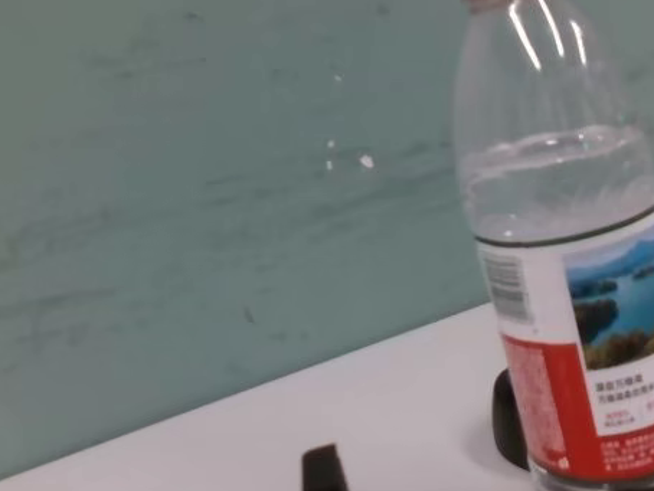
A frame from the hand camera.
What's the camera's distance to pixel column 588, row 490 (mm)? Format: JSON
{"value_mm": 306}

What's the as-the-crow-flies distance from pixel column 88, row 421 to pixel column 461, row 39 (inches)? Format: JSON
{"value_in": 13.8}

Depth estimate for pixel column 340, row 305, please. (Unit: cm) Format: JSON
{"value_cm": 59.0}

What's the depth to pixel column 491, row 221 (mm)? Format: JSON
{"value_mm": 297}

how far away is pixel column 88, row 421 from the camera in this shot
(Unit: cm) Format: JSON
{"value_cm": 54.5}

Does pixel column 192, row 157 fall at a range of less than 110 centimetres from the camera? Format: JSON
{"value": true}

